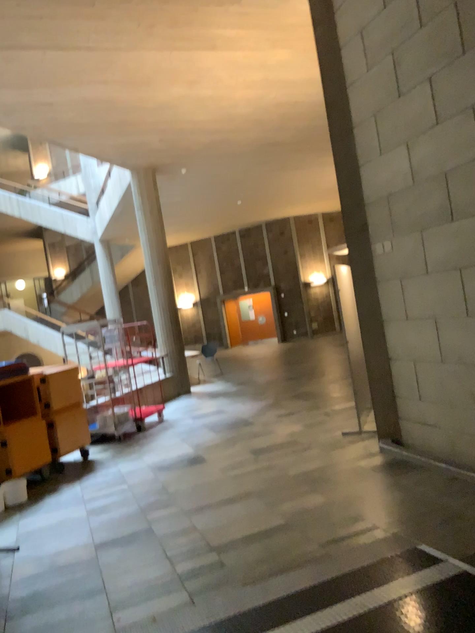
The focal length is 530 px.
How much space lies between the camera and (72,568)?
3.75 m

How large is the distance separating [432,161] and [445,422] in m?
2.22

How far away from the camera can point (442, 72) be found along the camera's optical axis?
4098 mm

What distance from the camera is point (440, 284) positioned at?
14.7ft

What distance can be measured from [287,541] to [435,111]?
346 centimetres

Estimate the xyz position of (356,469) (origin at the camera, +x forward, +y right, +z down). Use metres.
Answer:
(4.80, 1.06, 1.40)

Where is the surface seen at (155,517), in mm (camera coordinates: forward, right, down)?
(4473, -695, 1702)

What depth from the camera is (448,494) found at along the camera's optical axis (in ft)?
13.0

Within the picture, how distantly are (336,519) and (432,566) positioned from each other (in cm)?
95

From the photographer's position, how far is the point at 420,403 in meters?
4.89

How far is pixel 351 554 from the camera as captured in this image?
3287mm

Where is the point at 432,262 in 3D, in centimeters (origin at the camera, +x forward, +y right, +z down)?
(453, 166, -45)

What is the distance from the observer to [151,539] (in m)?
4.04

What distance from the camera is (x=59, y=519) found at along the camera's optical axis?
477cm

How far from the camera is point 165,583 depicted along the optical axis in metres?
3.33
